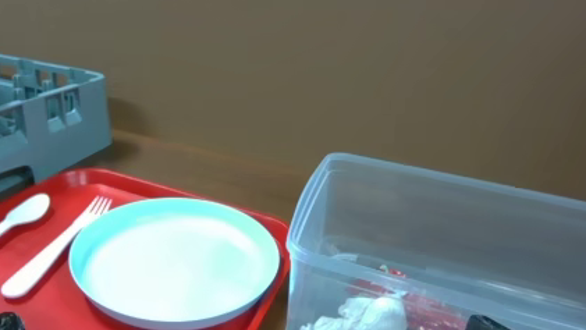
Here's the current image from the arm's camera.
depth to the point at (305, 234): 13 inches.
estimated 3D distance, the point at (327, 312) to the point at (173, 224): 8 inches.
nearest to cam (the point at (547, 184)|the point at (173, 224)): The point at (173, 224).
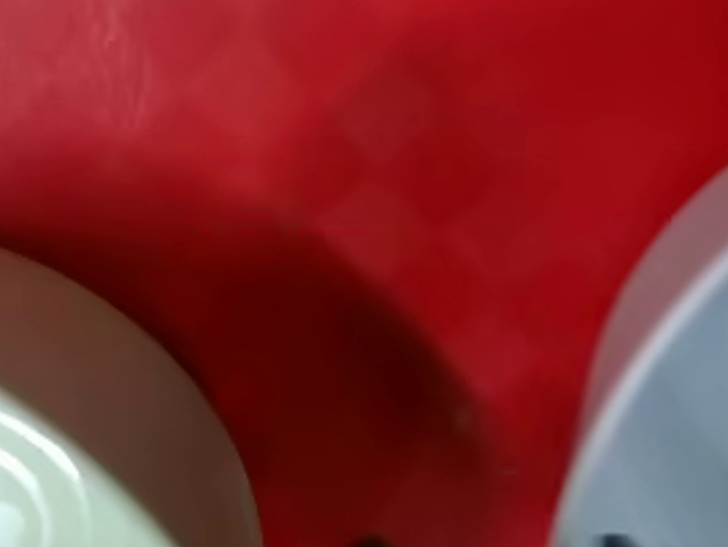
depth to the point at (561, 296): 5 inches.
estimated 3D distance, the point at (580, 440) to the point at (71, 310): 3 inches.
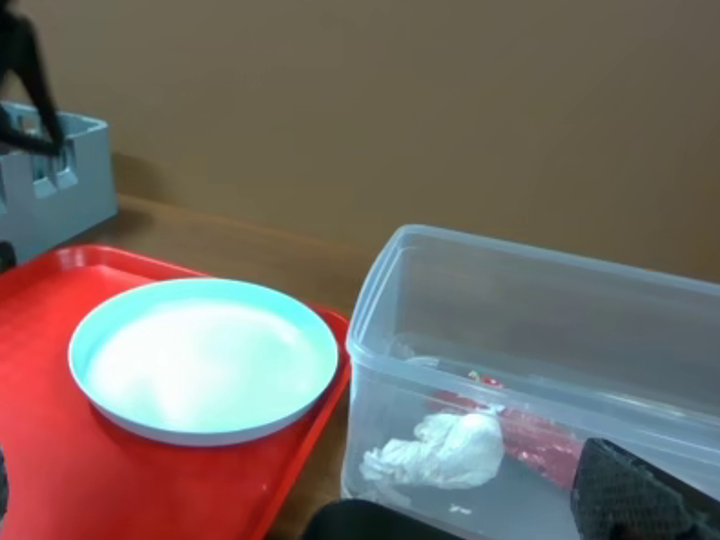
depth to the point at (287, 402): 15 inches.
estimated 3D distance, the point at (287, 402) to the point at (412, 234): 6 inches.
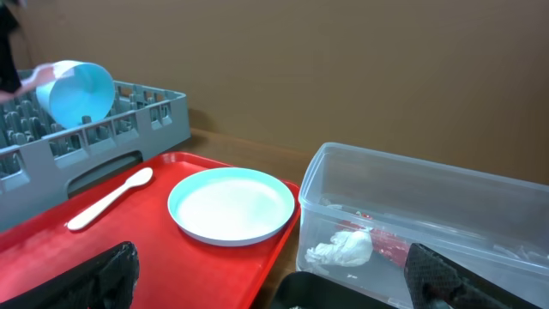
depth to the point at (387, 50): 20 inches.
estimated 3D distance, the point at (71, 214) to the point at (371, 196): 17 inches.
